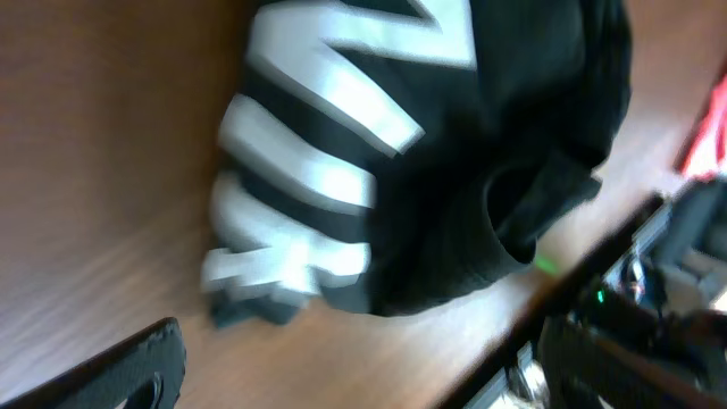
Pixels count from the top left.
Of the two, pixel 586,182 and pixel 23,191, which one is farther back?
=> Pixel 586,182 sits farther back.
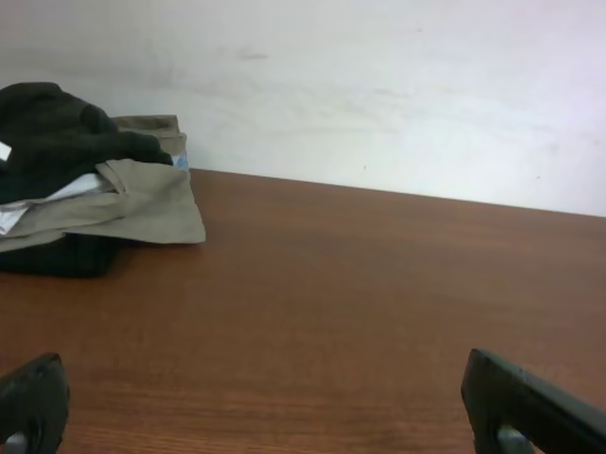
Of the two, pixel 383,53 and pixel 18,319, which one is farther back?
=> Pixel 383,53 sits farther back.
